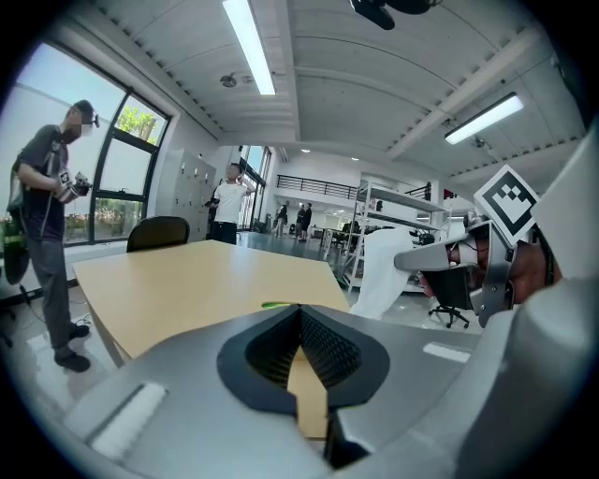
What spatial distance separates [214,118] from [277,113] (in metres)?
1.293

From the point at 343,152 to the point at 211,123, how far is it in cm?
271.8

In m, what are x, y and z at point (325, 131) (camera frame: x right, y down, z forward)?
(0.484, -1.995, 2.266)

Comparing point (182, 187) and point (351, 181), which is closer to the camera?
point (182, 187)

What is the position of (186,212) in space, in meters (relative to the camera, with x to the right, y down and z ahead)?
(-1.776, -0.390, 1.869)

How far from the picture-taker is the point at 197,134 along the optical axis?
6.437 feet

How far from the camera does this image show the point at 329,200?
500.3 centimetres

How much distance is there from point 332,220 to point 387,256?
202.60 inches

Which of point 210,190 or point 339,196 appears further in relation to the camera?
point 339,196

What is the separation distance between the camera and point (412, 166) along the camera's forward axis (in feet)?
7.972

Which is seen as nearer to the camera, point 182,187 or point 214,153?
point 182,187

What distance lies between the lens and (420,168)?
2410 millimetres

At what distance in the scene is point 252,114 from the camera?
197.5cm

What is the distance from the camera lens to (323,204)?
16.692 feet

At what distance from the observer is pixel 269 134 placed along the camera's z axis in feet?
7.996

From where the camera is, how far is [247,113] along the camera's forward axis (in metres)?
1.938

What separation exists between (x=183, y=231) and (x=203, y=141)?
8.469 feet

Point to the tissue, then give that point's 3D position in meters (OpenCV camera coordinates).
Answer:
(384,272), at (0.123, 0.051, 0.185)
